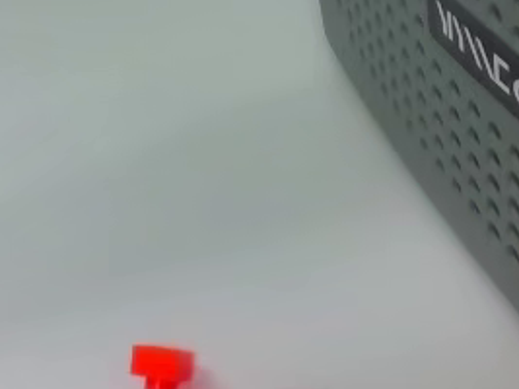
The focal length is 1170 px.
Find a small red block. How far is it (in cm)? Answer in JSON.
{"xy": [162, 366], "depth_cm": 37.1}
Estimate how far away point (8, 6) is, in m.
0.549
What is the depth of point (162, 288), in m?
0.408
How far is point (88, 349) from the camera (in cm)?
39.7
